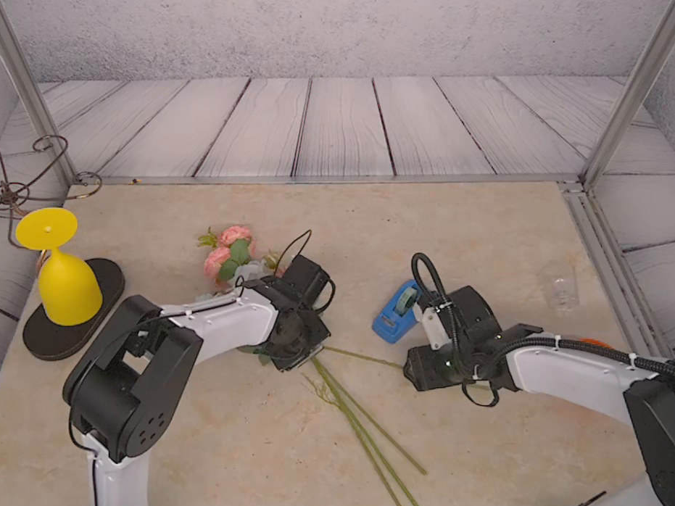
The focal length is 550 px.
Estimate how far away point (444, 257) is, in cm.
110.9
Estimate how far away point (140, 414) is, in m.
0.495
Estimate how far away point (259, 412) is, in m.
0.898
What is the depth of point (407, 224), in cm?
115.6
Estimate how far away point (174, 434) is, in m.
0.875
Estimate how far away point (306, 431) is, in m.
0.875
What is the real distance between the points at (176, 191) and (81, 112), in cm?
25.5
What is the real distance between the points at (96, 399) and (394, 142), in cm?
87.4
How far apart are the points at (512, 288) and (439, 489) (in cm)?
40.8
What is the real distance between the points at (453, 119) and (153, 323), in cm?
83.5
